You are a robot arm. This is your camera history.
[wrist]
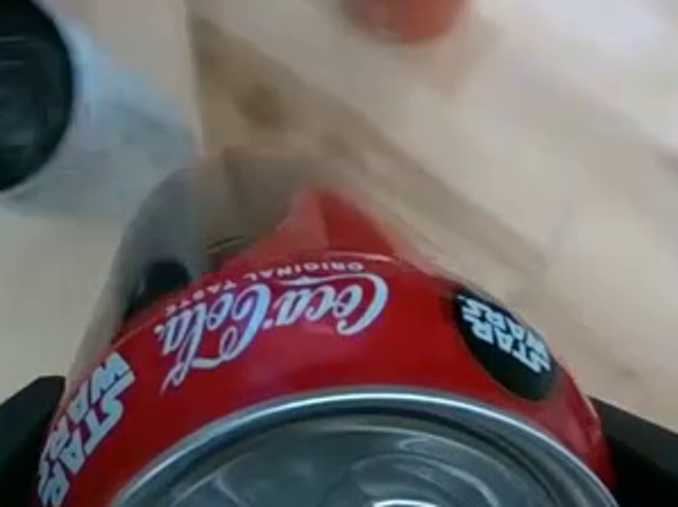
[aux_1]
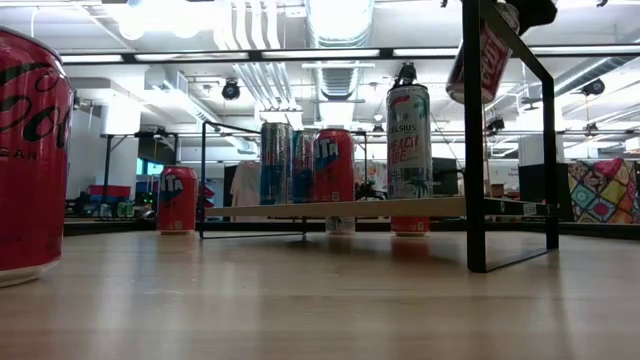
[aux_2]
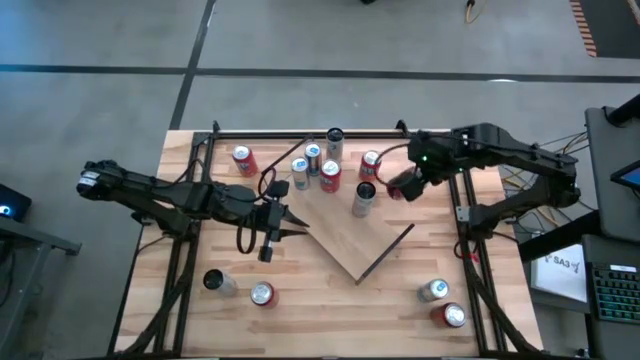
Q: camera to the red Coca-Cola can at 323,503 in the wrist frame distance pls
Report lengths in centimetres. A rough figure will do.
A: That's 7 cm.
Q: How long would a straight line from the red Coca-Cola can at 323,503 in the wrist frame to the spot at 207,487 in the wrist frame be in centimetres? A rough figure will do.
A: 1 cm or so.
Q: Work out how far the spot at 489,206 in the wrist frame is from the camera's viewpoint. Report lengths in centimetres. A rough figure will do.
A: Roughly 37 cm from the viewpoint.
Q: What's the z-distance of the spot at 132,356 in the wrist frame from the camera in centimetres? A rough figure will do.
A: That's 7 cm.
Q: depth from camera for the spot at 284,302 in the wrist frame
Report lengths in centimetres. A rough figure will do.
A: It's 7 cm away.
